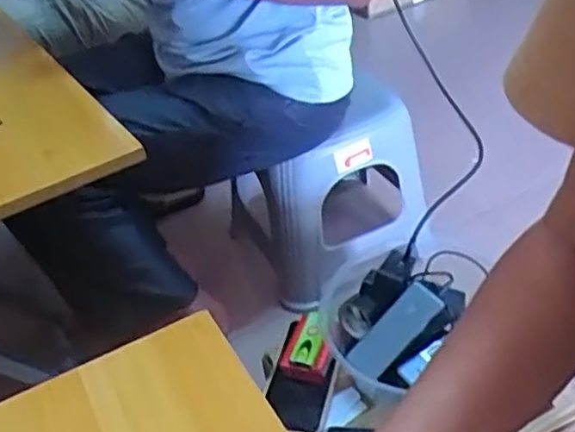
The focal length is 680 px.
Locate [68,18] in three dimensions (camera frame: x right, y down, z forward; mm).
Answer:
(-413, -372, 1262)

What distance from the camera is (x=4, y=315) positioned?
3.592ft

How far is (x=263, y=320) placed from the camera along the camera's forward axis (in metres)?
1.123

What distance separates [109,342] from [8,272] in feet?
0.655

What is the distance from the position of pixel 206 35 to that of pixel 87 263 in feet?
1.110

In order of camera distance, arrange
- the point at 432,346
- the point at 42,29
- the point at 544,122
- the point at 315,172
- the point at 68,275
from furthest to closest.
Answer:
the point at 42,29, the point at 315,172, the point at 68,275, the point at 432,346, the point at 544,122

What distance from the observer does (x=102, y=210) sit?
0.858 metres

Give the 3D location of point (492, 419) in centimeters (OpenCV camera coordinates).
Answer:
(9.8, 9.7, 32.6)

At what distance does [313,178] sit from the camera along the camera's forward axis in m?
1.067

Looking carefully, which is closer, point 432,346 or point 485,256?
point 432,346

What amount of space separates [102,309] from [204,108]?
0.332 metres

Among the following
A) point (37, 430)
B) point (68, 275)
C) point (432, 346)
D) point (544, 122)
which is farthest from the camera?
point (68, 275)

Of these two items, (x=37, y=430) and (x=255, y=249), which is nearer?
(x=37, y=430)

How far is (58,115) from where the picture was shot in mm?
814

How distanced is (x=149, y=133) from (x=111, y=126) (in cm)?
4.8

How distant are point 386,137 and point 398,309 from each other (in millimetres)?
406

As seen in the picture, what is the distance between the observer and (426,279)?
847 mm

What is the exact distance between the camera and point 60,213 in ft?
2.677

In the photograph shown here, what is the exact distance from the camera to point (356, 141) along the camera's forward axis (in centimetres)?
106.4

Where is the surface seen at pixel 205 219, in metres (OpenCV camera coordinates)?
(-0.168, 0.007, 1.378)

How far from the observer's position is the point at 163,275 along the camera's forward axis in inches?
39.03

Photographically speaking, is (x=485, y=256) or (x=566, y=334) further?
(x=485, y=256)

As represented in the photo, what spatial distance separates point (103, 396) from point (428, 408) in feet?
0.707
